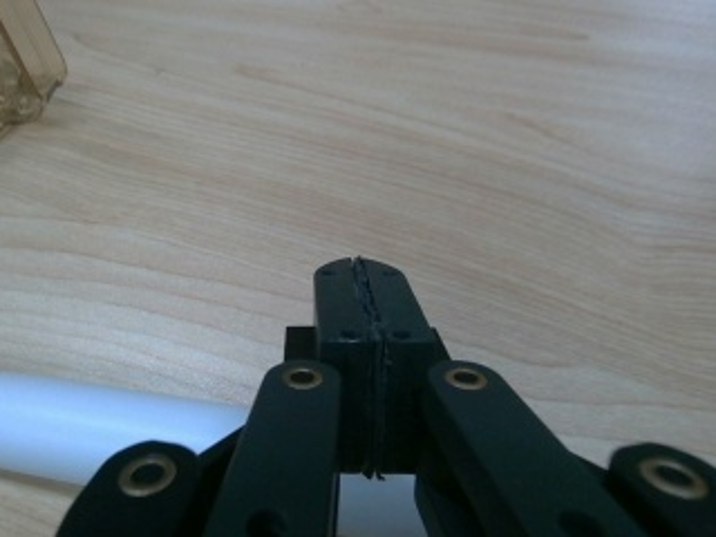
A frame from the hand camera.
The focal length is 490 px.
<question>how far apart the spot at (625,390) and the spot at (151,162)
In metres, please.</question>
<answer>0.177 m.</answer>
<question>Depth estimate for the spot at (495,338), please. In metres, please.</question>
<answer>0.148 m.</answer>
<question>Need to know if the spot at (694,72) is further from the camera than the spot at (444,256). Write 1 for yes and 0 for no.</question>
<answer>1</answer>
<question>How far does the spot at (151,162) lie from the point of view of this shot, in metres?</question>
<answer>0.184 m.</answer>
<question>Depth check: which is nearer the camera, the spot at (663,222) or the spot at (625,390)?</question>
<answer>The spot at (625,390).</answer>
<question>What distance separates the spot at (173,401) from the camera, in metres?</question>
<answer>0.108 m.</answer>
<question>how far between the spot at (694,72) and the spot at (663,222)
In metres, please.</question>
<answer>0.081 m.</answer>
